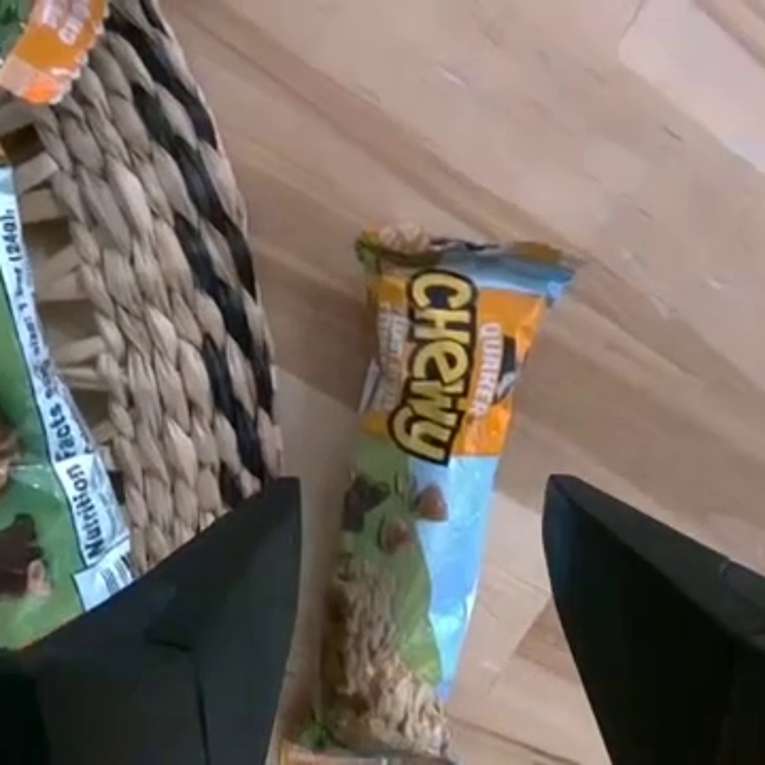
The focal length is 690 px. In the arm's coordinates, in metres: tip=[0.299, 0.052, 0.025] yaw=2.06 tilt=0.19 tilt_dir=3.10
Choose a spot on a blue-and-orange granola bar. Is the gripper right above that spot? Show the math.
Blue-and-orange granola bar: pixel (421, 455)
Spot straight below the gripper: (391, 453)
Offset right in the image ≈ 0.006 m
Offset up in the image ≈ 0.000 m
Image right, in the arm's axes = (cos(yaw), sin(yaw)) = (cos(2.06), sin(2.06)) = (-0.470, 0.883)
Image up, in the arm's axes = (-sin(yaw), cos(yaw)) = (-0.883, -0.470)
Move = offset right · image right + offset up · image up = 0.006 · (-0.470, 0.883) + 0.000 · (-0.883, -0.470) = (-0.003, 0.005) m
Target = tip + move = (0.299, 0.052) + (-0.003, 0.005) = (0.296, 0.057) m
Length of the move = √((-0.003)² + 0.005²) = 0.006 m
Lined up (within 0.02 m)? 0.006 < 0.02, so yes
